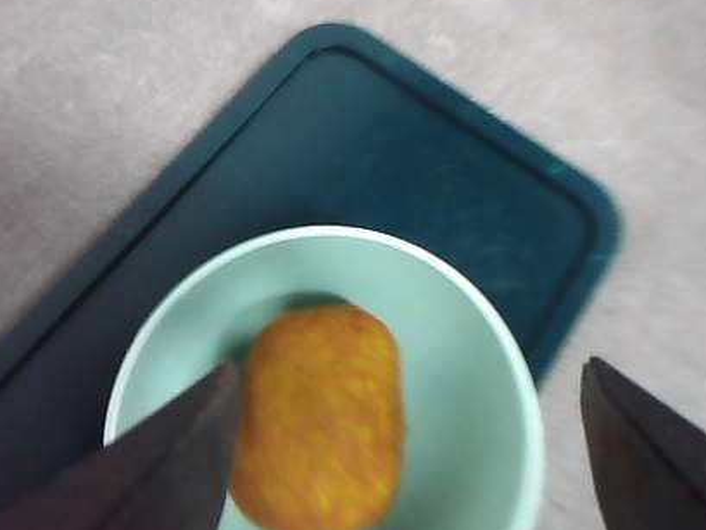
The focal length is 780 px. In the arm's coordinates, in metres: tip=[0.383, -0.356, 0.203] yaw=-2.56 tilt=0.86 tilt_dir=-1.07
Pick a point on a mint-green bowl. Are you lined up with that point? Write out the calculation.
Mint-green bowl: pixel (503, 353)
Spot straight below the gripper: (382, 497)
Gap right in the image ≈ 0.036 m
Gap up in the image ≈ 0.040 m
Image right, in the arm's axes = (cos(yaw), sin(yaw)) = (cos(-2.56), sin(-2.56)) = (-0.836, -0.549)
Image up, in the arm's axes = (-sin(yaw), cos(yaw)) = (0.549, -0.836)
Move = gap right × image right + gap up × image up = 0.036 × (-0.836, -0.549) + 0.040 × (0.549, -0.836) = (-0.008, -0.053) m
New position = tip + move = (0.383, -0.356) + (-0.008, -0.053) = (0.375, -0.409) m
Length of the move = √((-0.008)² + (-0.053)²) = 0.054 m
Lined up (within 0.02 m)? 0.054 ≥ 0.02, so no
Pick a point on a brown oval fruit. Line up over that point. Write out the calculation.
Brown oval fruit: pixel (318, 422)
Spot straight below the gripper: (382, 497)
Gap right in the image ≈ -0.020 m
Gap up in the image ≈ 0.019 m
Image right, in the arm's axes = (cos(yaw), sin(yaw)) = (cos(-2.56), sin(-2.56)) = (-0.836, -0.549)
Image up, in the arm's axes = (-sin(yaw), cos(yaw)) = (0.549, -0.836)
Move = gap right × image right + gap up × image up = -0.020 × (-0.836, -0.549) + 0.019 × (0.549, -0.836) = (0.027, -0.005) m
New position = tip + move = (0.383, -0.356) + (0.027, -0.005) = (0.410, -0.361) m
Length of the move = √(0.027² + (-0.005)²) = 0.027 m
Already lined up (within 0.02 m)? 0.027 ≥ 0.02, so no
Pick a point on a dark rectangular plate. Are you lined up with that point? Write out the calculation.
Dark rectangular plate: pixel (368, 144)
Spot straight below the gripper: (382, 497)
Gap right in the image ≈ -0.006 m
Gap up in the image ≈ 0.140 m
Image right, in the arm's axes = (cos(yaw), sin(yaw)) = (cos(-2.56), sin(-2.56)) = (-0.836, -0.549)
Image up, in the arm's axes = (-sin(yaw), cos(yaw)) = (0.549, -0.836)
Move = gap right × image right + gap up × image up = -0.006 × (-0.836, -0.549) + 0.140 × (0.549, -0.836) = (0.082, -0.114) m
New position = tip + move = (0.383, -0.356) + (0.082, -0.114) = (0.465, -0.470) m
Length of the move = √(0.082² + (-0.114)²) = 0.140 m
Lined up (within 0.02 m)? 0.140 ≥ 0.02, so no
